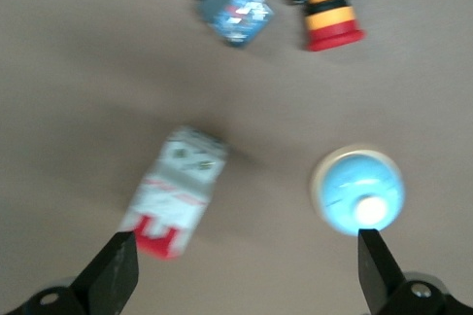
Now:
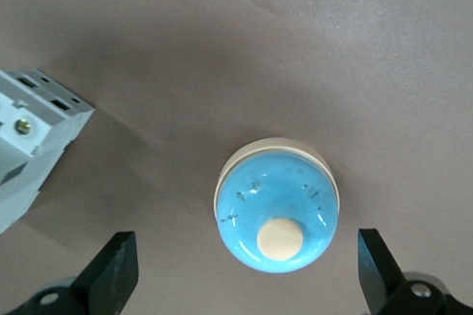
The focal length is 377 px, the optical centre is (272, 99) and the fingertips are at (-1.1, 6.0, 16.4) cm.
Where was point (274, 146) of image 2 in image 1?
[351, 151]
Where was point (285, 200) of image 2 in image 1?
[368, 185]
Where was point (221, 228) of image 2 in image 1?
[327, 211]
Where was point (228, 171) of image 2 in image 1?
[324, 173]
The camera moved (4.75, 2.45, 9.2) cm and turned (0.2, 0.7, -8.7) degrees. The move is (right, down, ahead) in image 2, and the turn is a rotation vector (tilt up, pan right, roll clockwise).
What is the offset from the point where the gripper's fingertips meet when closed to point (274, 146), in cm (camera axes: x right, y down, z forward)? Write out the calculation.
Same point in image 1: (351, 151)
Lens distortion: small
Corrected for the turn = (351, 151) rotated by (-0.2, -0.7, 8.7) degrees = (337, 163)
Parallax in x = 337 - 274 = 63 px
Pixels from centre = 337 - 272 = 65 px
Depth = (focal length * move right - pixels from centre * move ahead) / parallax = (377 * 4.75 - 65 * 9.2) / 63 = (1790.75 - 598) / 63 = 1192.75 / 63 = 18.9 cm
Right of the camera = (x - centre x) * depth / focal length = (274 - 272) * 18.9 / 377 = 0.1 cm
Down from the camera = (y - centre y) * depth / focal length = (146 - 99) * 18.9 / 377 = 2.4 cm
Offset = (right, down, depth) - fingertips = (0.1, 2.4, 18.9) - (-1.1, 6.0, 16.4) = (1.2, -3.6, 2.5) cm
If I closed now, would that point be between the fingertips? no
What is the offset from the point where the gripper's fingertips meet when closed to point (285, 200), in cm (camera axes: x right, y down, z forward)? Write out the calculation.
Same point in image 1: (368, 185)
Lens distortion: small
Corrected for the turn = (368, 185) rotated by (-0.2, -0.7, 8.7) degrees = (349, 199)
Parallax in x = 349 - 285 = 64 px
Pixels from centre = 349 - 272 = 77 px
Depth = (focal length * move right - pixels from centre * move ahead) / parallax = (377 * 4.75 - 77 * 9.2) / 64 = (1790.75 - 708.4) / 64 = 1082.35 / 64 = 16.9 cm
Right of the camera = (x - centre x) * depth / focal length = (285 - 272) * 16.9 / 377 = 0.6 cm
Down from the camera = (y - centre y) * depth / focal length = (200 - 99) * 16.9 / 377 = 4.5 cm
Offset = (right, down, depth) - fingertips = (0.6, 4.5, 16.9) - (-1.1, 6.0, 16.4) = (1.7, -1.5, 0.5) cm
If I closed now, would that point be between the fingertips? maybe
